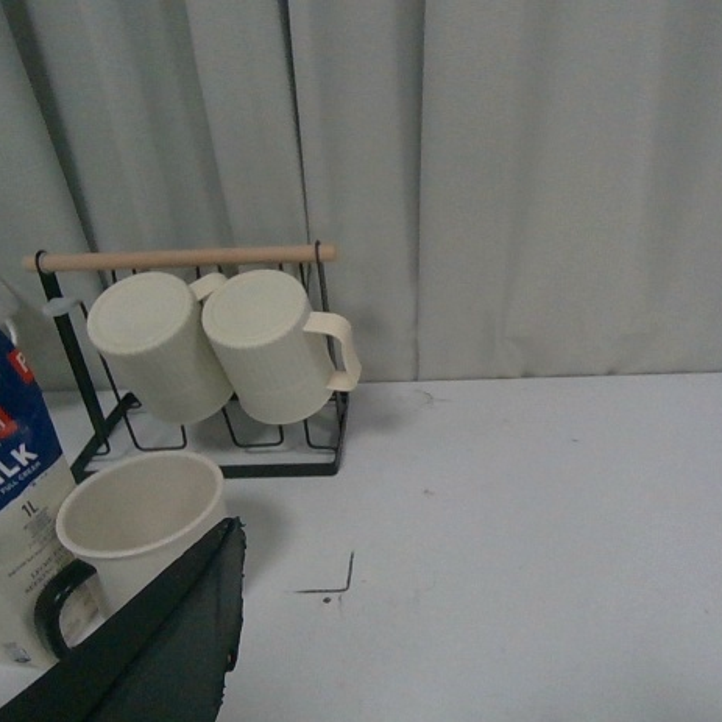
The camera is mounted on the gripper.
distance camera to the cup at [262, 328] - 42 cm
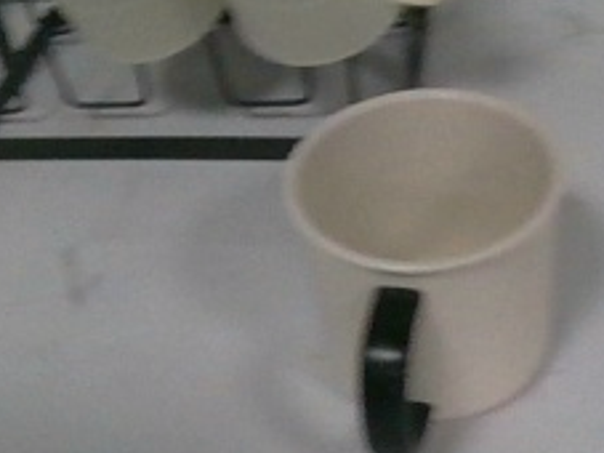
distance camera to the cup at [421, 195] - 42 cm
